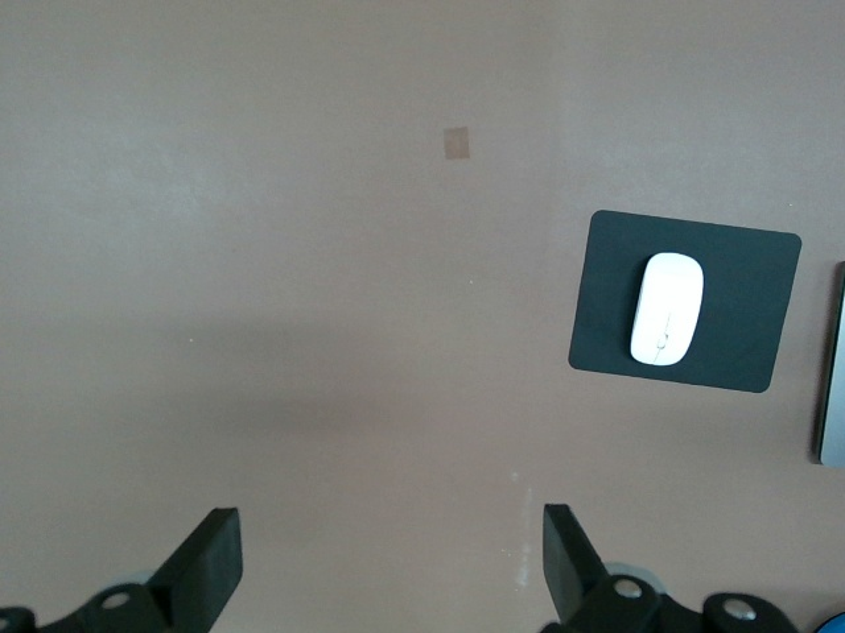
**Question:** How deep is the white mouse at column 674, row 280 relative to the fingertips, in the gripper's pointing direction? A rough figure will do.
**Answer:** 0.33 m

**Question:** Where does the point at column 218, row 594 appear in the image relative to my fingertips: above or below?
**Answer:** Below

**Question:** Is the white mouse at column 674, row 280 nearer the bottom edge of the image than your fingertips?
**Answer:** No

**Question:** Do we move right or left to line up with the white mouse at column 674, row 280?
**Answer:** Right

